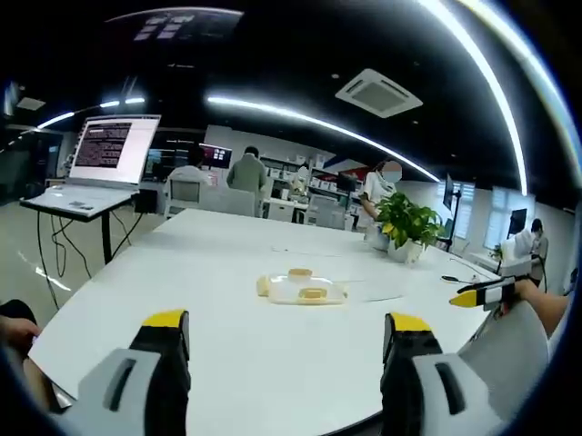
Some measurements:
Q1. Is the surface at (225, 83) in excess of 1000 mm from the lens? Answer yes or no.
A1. Yes

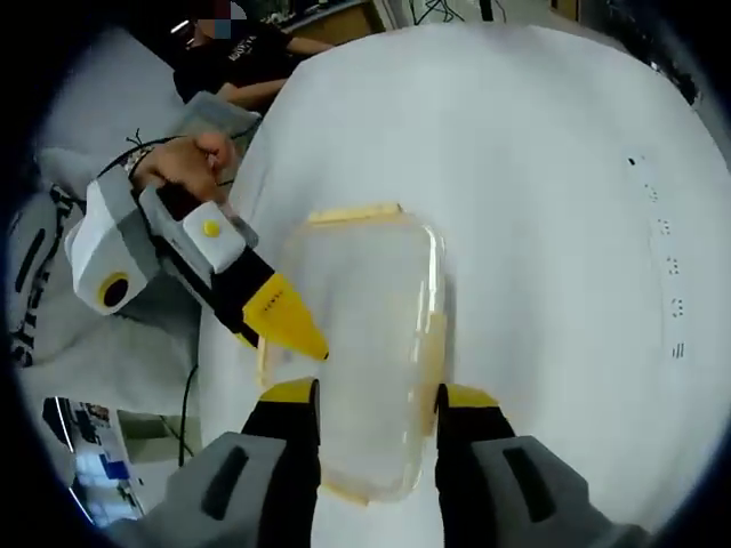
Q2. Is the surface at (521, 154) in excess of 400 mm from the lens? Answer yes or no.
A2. No

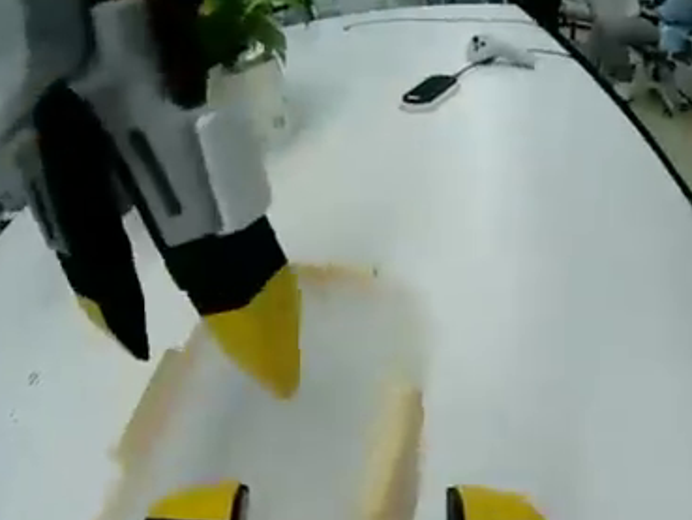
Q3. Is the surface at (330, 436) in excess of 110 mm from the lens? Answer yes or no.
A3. Yes

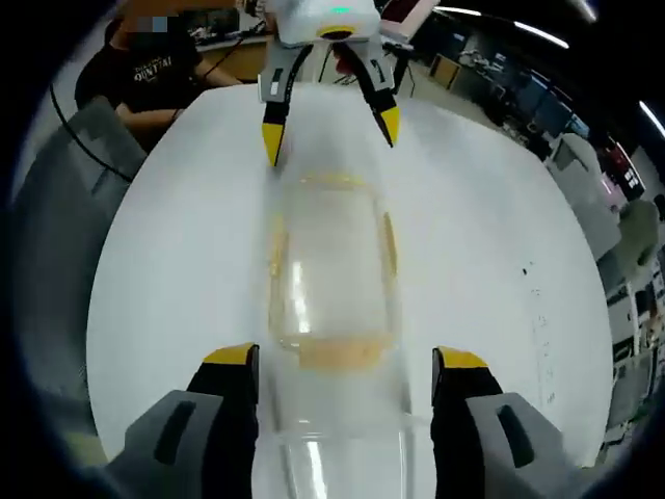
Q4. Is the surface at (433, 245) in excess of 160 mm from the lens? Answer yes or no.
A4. Yes

